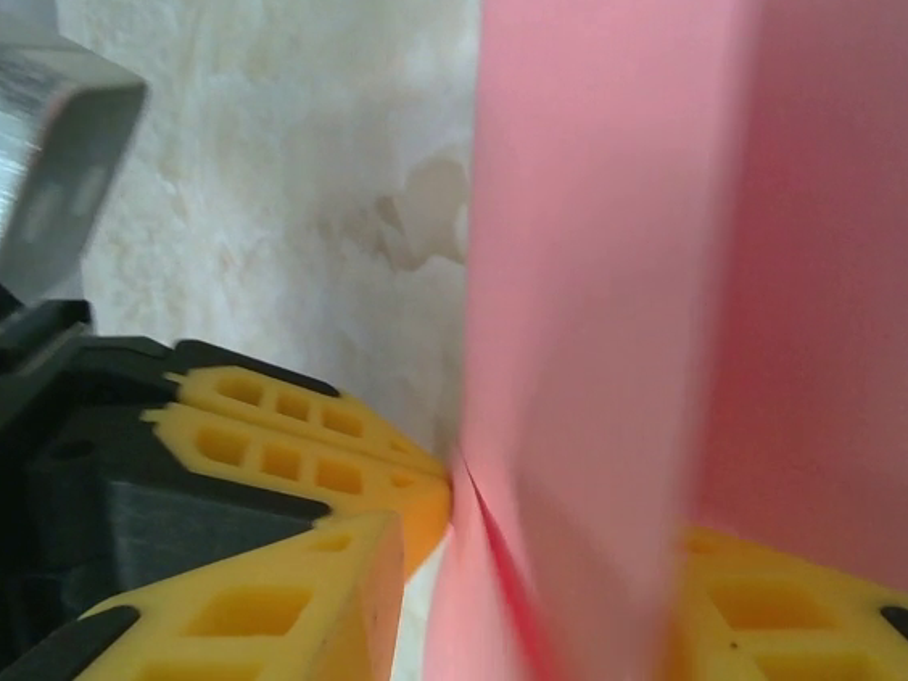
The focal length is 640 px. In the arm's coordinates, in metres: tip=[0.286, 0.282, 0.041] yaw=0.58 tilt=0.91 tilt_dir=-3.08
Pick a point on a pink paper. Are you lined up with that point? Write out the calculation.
Pink paper: at (881, 197)
Going straight down, the gripper lands at: (637, 490)
Error right in the picture ≈ 0.040 m
Error up in the picture ≈ 0.049 m
Picture right, in the arm's axes = (cos(yaw), sin(yaw)) = (cos(0.58), sin(0.58)) = (0.836, 0.548)
Picture up, in the arm's axes = (-sin(yaw), cos(yaw)) = (-0.548, 0.836)
Move = error right * picture right + error up * picture up = 0.040 * (0.836, 0.548) + 0.049 * (-0.548, 0.836) = (0.007, 0.063) m
Goal = tip + move = (0.286, 0.282) + (0.007, 0.063) = (0.293, 0.345) m
Length of the move = sqrt(0.007^2 + 0.063^2) = 0.063 m
Lined up (within 0.02 m)? 0.063 >= 0.02, so no
